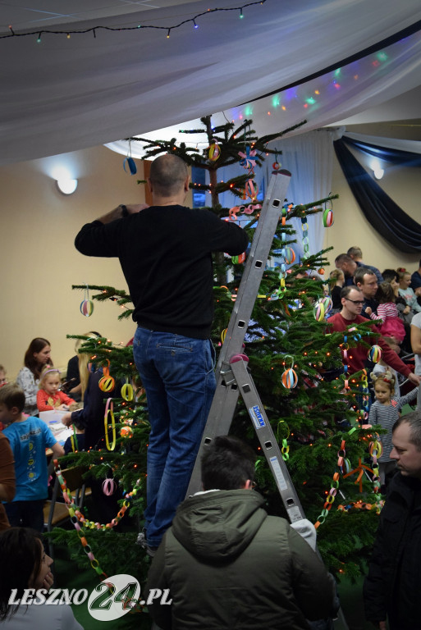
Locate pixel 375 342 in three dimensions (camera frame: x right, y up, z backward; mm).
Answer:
(1328, -221, -5227)

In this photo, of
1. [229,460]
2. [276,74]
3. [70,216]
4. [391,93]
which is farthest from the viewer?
[70,216]

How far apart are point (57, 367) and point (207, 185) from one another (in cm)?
470

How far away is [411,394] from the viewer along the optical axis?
19.2 ft

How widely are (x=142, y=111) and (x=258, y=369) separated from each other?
4.32ft

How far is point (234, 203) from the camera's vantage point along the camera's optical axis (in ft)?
24.5

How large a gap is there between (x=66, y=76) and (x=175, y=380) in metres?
1.39

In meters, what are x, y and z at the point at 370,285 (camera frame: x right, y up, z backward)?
(1.64, 0.30, -6.66)

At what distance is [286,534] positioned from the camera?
1.90 m

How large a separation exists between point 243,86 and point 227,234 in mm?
944

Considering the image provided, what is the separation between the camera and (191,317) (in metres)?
2.48

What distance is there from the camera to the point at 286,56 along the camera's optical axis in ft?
9.69

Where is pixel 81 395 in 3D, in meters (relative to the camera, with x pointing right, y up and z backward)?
(-1.19, -0.75, -6.02)

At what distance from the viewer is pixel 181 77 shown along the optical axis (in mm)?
2908

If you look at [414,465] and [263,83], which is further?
[263,83]

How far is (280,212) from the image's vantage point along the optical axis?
2668 mm

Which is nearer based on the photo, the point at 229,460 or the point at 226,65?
the point at 229,460

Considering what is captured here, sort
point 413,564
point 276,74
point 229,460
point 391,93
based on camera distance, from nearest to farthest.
point 229,460, point 413,564, point 276,74, point 391,93

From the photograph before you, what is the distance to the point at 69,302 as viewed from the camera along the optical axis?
773cm

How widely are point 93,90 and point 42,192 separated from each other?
4720 millimetres

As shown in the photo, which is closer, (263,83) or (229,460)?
(229,460)

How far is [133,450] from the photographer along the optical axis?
3.89 meters

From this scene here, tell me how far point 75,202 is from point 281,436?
217 inches
